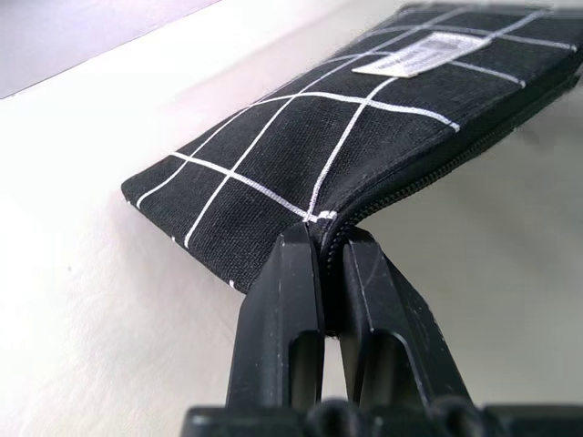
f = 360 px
What's the range from the camera to the spot at pixel <219, 73>?
[1] 0.213 metres
[2] 0.442 metres
[3] 0.103 metres
[4] 0.050 metres
[1] 0.213 metres
How much more distant than the spot at pixel <82, 424> is the spot at pixel <156, 188>?
[1] 0.028 metres
[2] 0.013 metres
[1] 0.028 metres
Depth of the spot at pixel <330, 97> from the viewer?
[1] 0.066 metres
[2] 0.135 metres
[2] 0.135 metres
what is distance between the spot at pixel <165, 321> and the spot at pixel <219, 73>
[1] 0.090 metres
[2] 0.390 metres
[3] 0.147 metres
[4] 0.240 metres
[3] 0.147 metres
how far between the spot at pixel <330, 97> and the spot at pixel <368, 368>
[1] 0.042 metres
[2] 0.065 metres
[3] 0.101 metres
[4] 0.027 metres
[3] 0.101 metres
Is the spot at pixel <165, 321> or the spot at pixel <309, 21> the nearer one?
[1] the spot at pixel <165, 321>
[2] the spot at pixel <309, 21>
[1] the spot at pixel <165, 321>
Tell me how far it is between the spot at pixel <309, 21> and the spot at pixel <156, 188>.
[1] 0.092 metres
[2] 0.169 metres
[2] 0.169 metres
